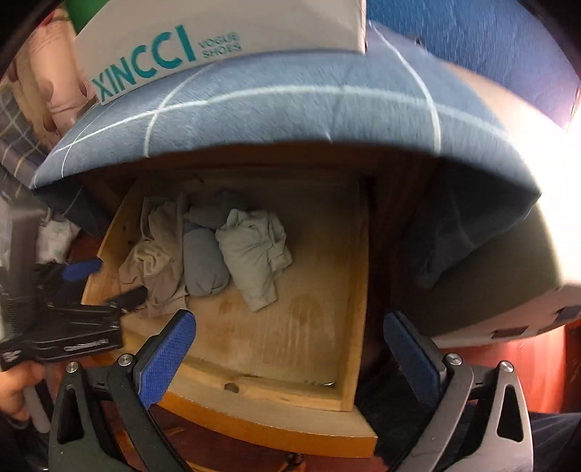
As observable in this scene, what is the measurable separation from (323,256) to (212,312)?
15.8 centimetres

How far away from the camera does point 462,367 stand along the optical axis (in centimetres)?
5.7

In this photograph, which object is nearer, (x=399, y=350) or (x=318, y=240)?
(x=399, y=350)

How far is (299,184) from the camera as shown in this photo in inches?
13.23

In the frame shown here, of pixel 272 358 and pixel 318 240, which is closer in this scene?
pixel 272 358

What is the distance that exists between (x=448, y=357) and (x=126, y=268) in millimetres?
370

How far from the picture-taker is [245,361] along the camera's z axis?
23.3 centimetres

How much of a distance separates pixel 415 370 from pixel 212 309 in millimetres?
245

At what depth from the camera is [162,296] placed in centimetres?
25.9

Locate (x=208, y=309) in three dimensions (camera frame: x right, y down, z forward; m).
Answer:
(-0.103, 0.080, 0.266)

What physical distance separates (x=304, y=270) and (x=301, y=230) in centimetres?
5.8

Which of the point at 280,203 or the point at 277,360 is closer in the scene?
the point at 277,360

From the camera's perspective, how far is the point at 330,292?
25.8 centimetres

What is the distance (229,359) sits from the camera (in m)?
0.23

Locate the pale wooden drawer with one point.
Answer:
(354, 276)

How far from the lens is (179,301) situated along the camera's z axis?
262mm

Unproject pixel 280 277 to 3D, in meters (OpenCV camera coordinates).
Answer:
(-0.010, 0.038, 0.274)

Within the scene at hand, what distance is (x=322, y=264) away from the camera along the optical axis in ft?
0.91
